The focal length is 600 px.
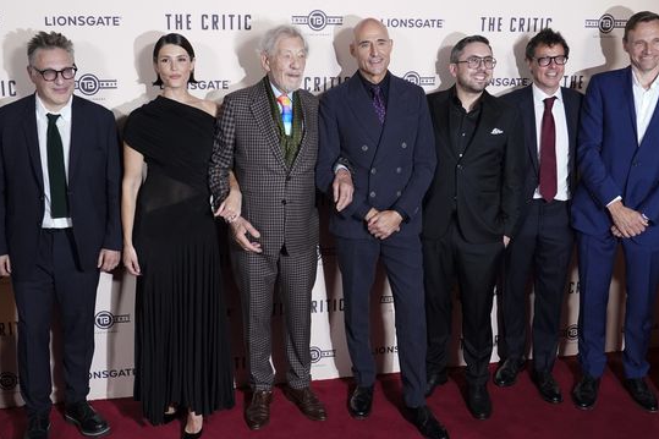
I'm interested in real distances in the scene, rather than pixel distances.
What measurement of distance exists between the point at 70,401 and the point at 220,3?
2145 mm

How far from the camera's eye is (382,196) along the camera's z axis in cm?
283

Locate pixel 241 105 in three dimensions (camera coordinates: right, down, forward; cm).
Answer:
(-41, -52, 274)

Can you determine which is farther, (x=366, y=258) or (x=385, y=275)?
(x=385, y=275)

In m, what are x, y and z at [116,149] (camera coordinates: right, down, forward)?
(-0.98, -0.32, 2.74)

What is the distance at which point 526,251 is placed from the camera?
128 inches

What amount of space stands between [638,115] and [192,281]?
233 cm

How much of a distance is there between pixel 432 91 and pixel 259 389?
186 cm

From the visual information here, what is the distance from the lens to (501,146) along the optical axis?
9.53ft

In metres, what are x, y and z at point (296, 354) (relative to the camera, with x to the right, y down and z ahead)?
(-0.17, 0.68, 3.09)

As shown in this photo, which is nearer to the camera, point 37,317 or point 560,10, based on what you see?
point 37,317

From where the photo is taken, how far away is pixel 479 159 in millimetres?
2895

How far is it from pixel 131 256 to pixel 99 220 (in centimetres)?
22

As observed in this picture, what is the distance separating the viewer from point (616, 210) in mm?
3029

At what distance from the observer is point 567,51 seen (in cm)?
314

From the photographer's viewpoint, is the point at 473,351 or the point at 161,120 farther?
the point at 473,351

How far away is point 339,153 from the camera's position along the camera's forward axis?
2875 millimetres

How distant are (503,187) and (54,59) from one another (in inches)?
84.4

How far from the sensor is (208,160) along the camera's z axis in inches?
109

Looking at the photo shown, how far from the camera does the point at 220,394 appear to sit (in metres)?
2.90

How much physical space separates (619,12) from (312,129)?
6.70 feet
